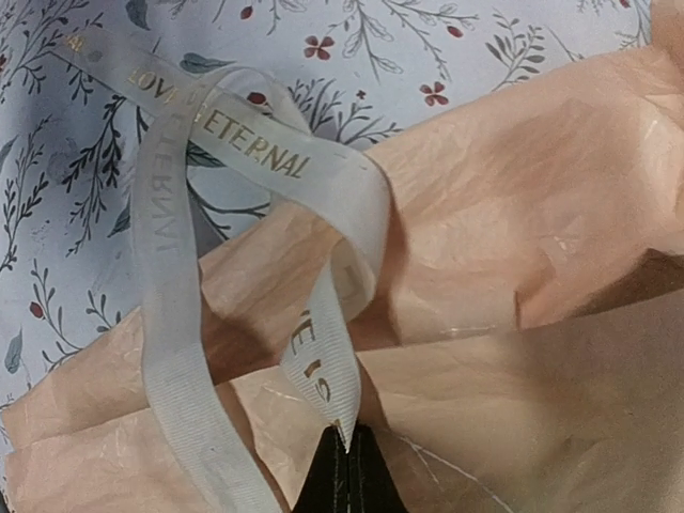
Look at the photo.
### After a left-right mirror of this image, would the part of the paper seen at <534, 215> sit in the left or right half?
Left.

### Would a sideways shift to the camera's left take the gripper away from or toward the loosened cream ribbon seen at <166, 288>?
Toward.

